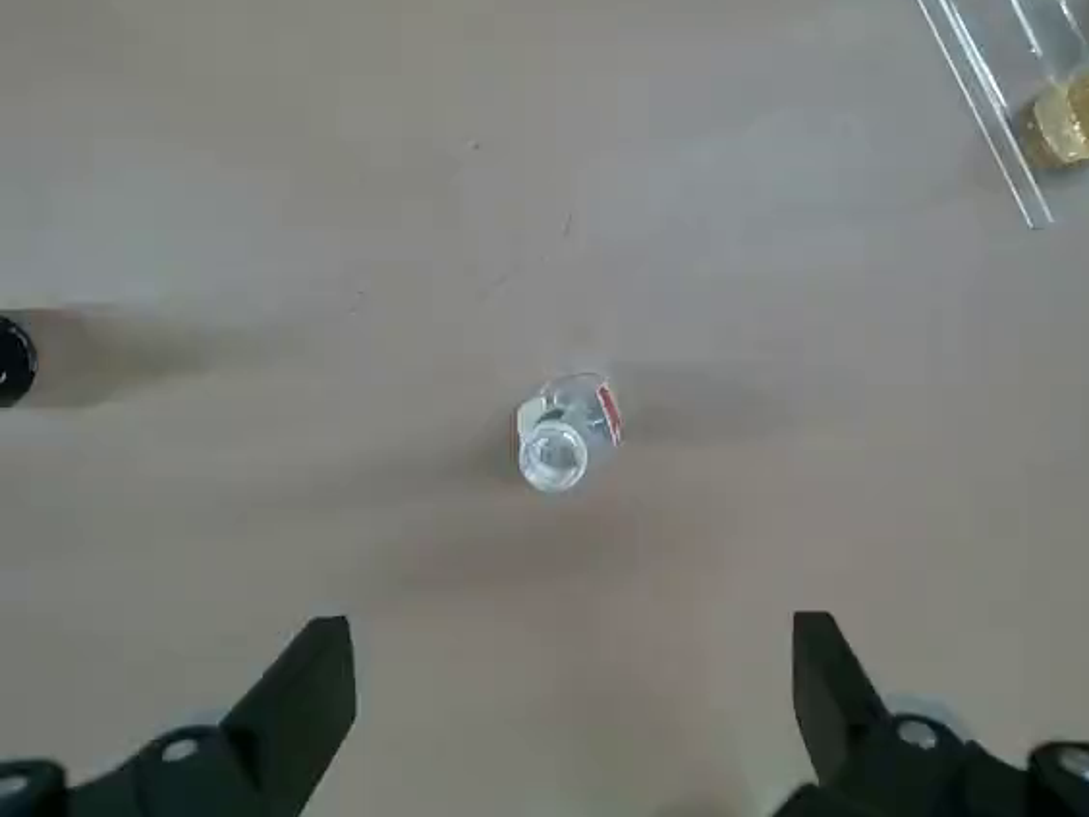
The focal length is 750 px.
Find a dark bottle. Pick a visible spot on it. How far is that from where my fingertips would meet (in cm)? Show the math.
Where the fingertips would meet: pixel (579, 618), depth ≈ 15.6 cm
Dark bottle: pixel (20, 362), depth ≈ 65.0 cm
Ahead = object depth - fingertip depth = 65.0 - 15.6 = 49.4 cm
Right of the fingertips ≈ -51.7 cm
Down from the fingertips ≈ -5.0 cm
Total distance = √(ahead² + right² + down²) = √(49.4² + (-51.7)² + (-5.0)²) = 71.7 cm
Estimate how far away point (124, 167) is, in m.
0.643
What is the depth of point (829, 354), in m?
0.626
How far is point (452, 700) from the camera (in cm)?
67.4
